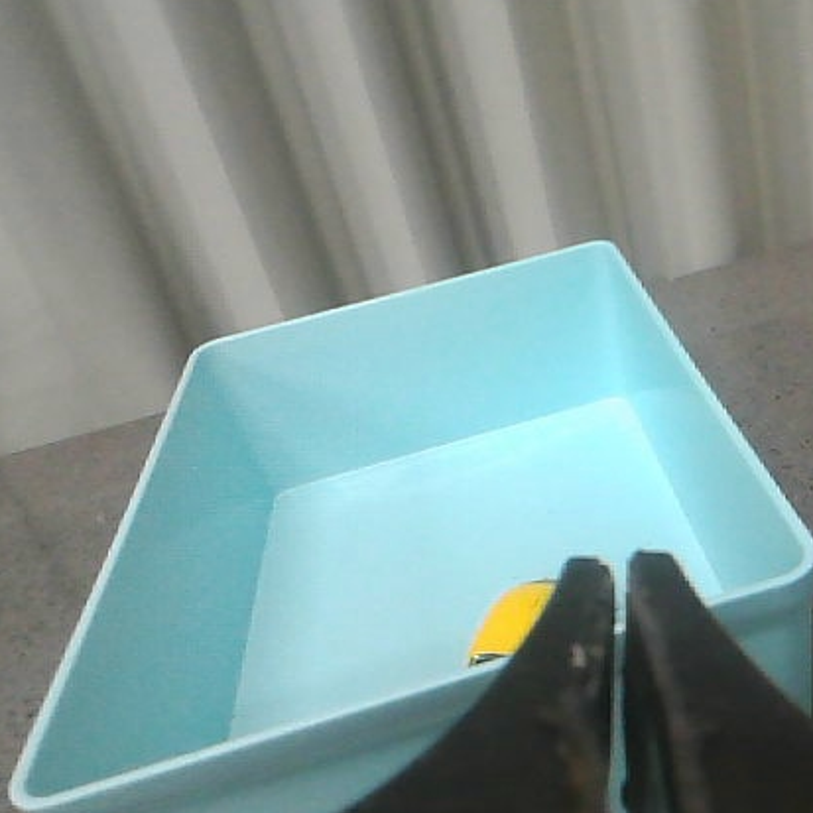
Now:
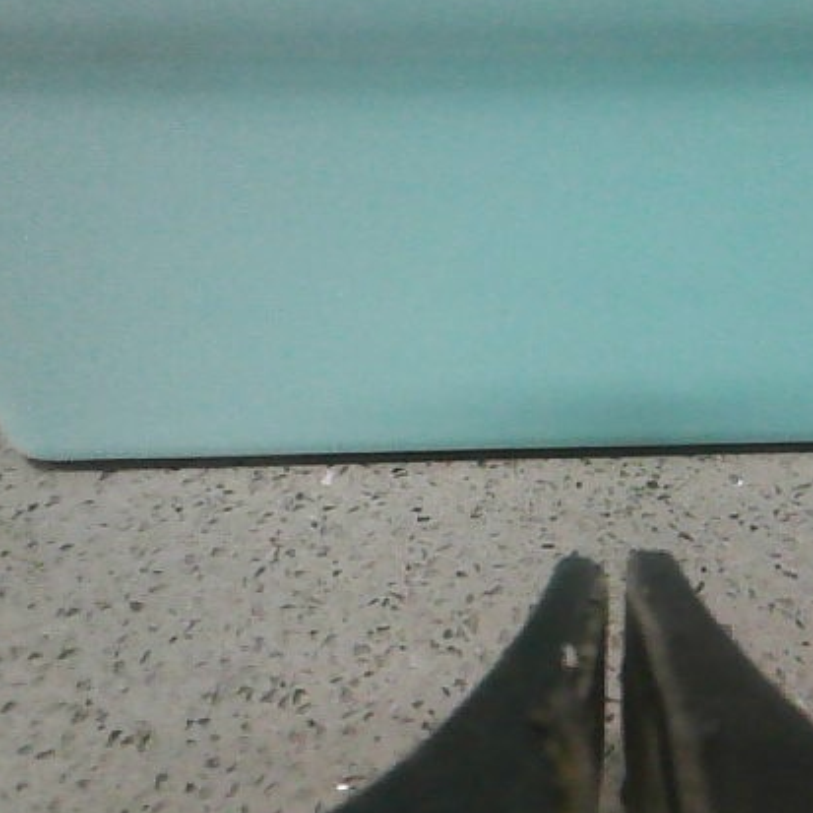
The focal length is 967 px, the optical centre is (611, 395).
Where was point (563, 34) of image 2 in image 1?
hidden
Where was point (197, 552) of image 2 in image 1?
out of view
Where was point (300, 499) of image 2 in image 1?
out of view
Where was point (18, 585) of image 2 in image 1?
out of view
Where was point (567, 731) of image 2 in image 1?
on the gripper
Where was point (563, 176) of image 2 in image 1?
hidden
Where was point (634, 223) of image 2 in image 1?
hidden
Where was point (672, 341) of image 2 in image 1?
hidden
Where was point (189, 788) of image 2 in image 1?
out of view
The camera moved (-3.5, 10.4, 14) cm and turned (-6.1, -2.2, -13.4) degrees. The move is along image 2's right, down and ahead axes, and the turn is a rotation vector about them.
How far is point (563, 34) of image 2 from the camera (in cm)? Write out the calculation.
In image 1: hidden, so can't triangulate
Depth by eye: about 15.3 cm
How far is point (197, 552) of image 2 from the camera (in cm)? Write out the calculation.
In image 1: out of view, so can't triangulate
Depth by eye: about 18.9 cm
